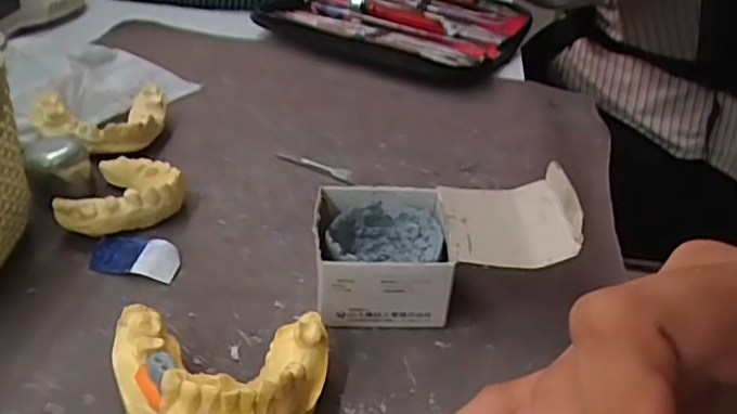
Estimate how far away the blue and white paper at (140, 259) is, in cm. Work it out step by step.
Opposite edges: (93, 249), (180, 264)
True size ≈ 4.0 cm
Apparent size = √((180 − 93)² + (264 − 249)²) = 88 px
Focal length ≈ 640 px
Depth = focal length × true size / apparent size = 640 × 4.0 / 88 = 29.1 cm
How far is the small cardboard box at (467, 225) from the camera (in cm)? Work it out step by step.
Opposite edges: (316, 263), (583, 235)
True size ≈ 11.7 cm
Apparent size = √((583 − 316)² + (263 − 235)²) = 268 px
Depth = focal length × true size / apparent size = 640 × 11.7 / 268 = 27.9 cm
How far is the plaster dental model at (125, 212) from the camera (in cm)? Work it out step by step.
Opposite edges: (51, 207), (184, 183)
True size ≈ 6.7 cm
Apparent size = √((184 − 51)² + (207 − 183)²) = 135 px
Depth = focal length × true size / apparent size = 640 × 6.7 / 135 = 31.8 cm
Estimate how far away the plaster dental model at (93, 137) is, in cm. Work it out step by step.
Opposite edges: (30, 121), (166, 112)
True size ≈ 7.7 cm
Apparent size = √((166 − 30)² + (121 − 112)²) = 136 px
Depth = focal length × true size / apparent size = 640 × 7.7 / 136 = 36.2 cm
